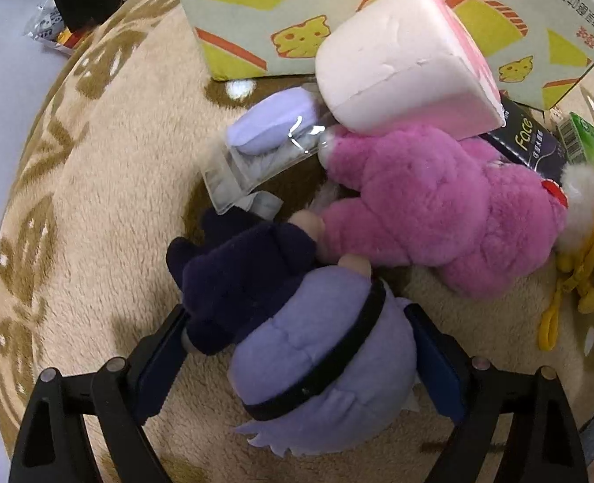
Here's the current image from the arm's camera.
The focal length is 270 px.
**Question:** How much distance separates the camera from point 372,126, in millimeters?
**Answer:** approximately 87 millimeters

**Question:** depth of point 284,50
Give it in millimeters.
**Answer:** approximately 110 millimeters

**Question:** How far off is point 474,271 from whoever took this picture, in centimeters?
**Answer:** approximately 9.1 centimeters

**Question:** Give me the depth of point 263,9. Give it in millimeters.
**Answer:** approximately 84 millimeters

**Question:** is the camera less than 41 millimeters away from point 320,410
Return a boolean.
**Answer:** false

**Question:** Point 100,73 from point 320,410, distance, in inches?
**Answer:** approximately 11.6 inches

